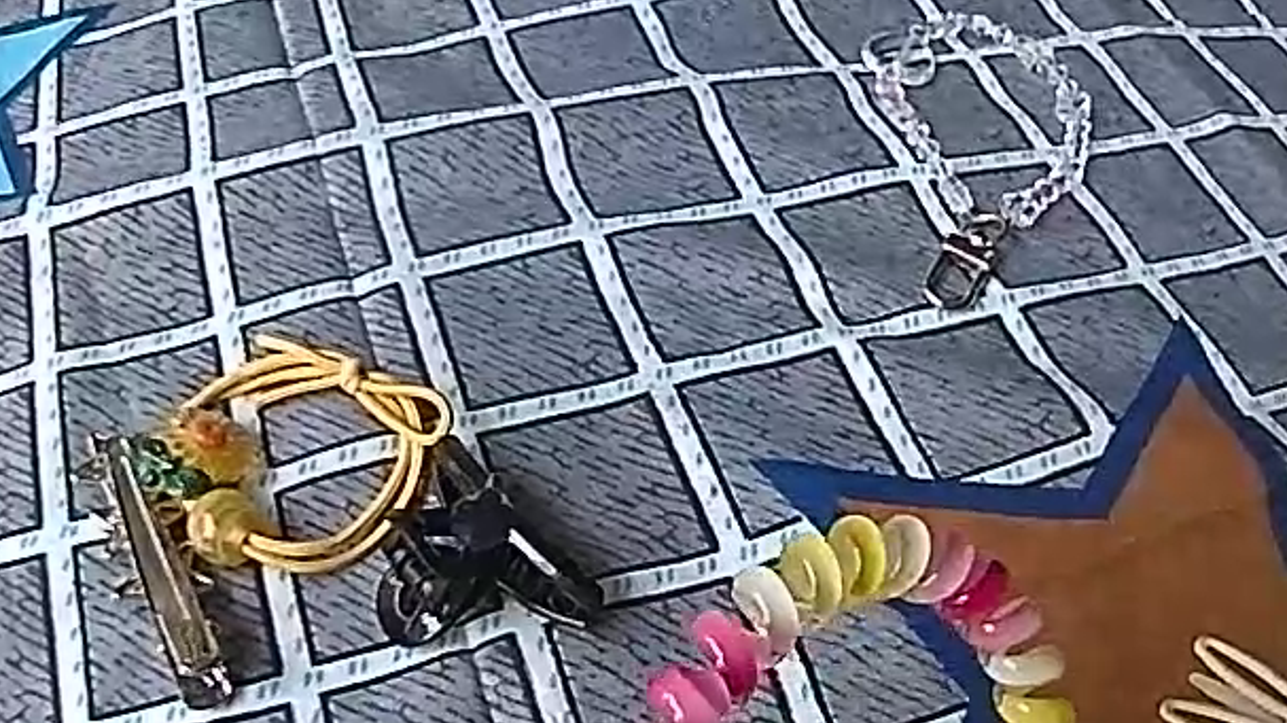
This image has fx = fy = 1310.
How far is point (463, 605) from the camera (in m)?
0.213
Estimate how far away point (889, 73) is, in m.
0.312
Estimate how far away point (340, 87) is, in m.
0.299
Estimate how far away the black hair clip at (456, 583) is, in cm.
22.3
